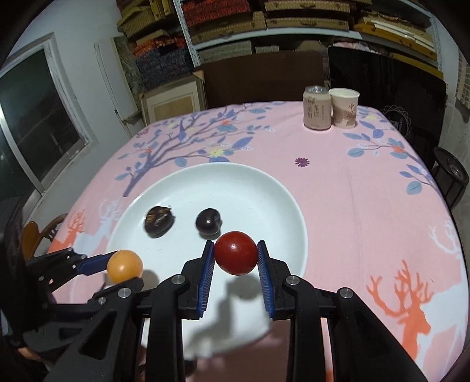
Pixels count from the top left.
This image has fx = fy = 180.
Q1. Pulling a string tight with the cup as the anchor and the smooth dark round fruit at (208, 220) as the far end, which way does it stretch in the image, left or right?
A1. left

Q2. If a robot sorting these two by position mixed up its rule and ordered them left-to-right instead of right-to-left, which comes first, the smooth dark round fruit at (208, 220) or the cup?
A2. the smooth dark round fruit

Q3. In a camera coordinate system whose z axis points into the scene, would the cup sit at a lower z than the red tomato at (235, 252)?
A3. no

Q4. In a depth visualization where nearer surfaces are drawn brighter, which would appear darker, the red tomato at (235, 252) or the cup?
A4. the cup

